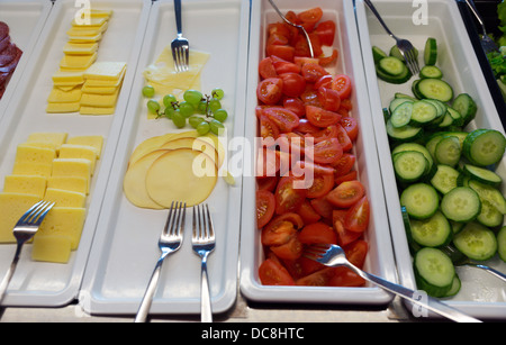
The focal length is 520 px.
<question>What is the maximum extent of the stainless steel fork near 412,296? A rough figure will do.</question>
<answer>0.19 m</answer>
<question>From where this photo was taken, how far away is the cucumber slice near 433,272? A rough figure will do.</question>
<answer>0.52 m</answer>
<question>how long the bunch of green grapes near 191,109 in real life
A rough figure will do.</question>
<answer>0.10 m</answer>
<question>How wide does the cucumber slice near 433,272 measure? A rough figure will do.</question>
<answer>0.04 m</answer>
